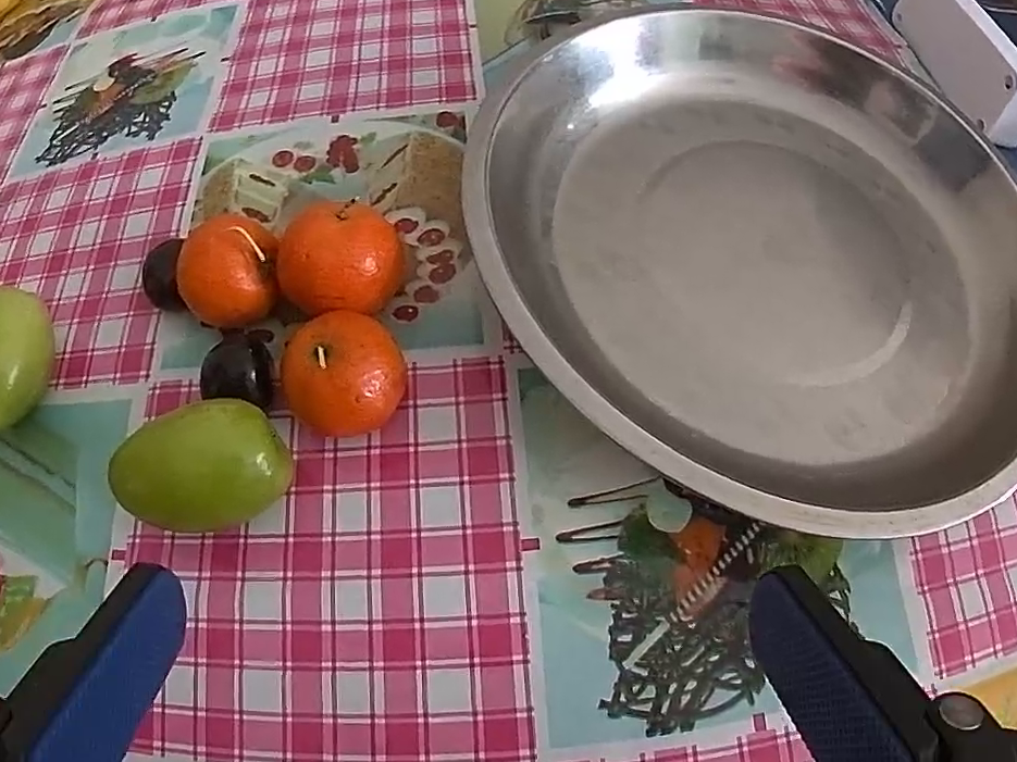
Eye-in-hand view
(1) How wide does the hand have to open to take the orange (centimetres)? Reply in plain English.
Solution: The orange is roughly 3.9 centimetres across.
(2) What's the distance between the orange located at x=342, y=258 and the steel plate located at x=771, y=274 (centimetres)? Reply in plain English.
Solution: A string stretched from the orange to the steel plate would measure 14.7 centimetres.
